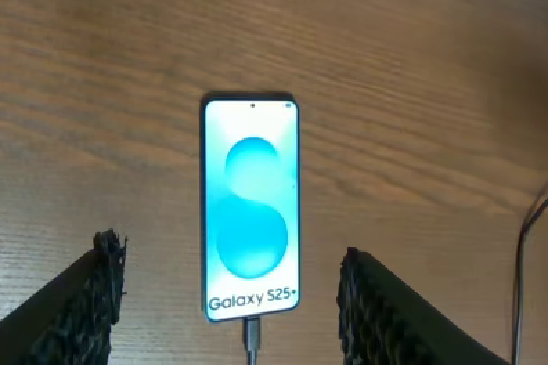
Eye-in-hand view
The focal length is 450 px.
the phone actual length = 16.1 centimeters.
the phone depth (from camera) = 32.6 centimeters.
